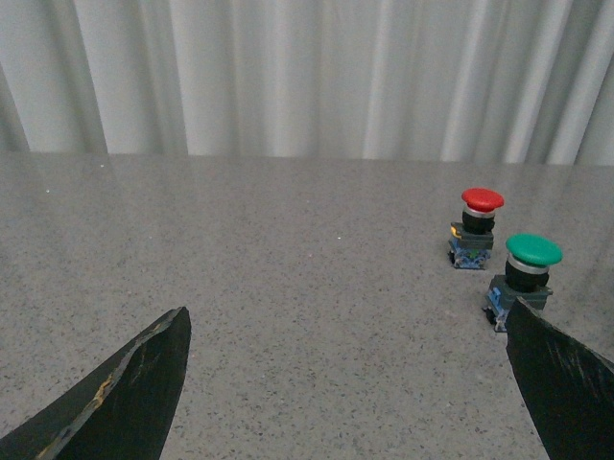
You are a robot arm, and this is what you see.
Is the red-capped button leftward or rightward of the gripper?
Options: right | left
right
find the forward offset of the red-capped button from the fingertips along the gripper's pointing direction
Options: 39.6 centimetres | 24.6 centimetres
24.6 centimetres
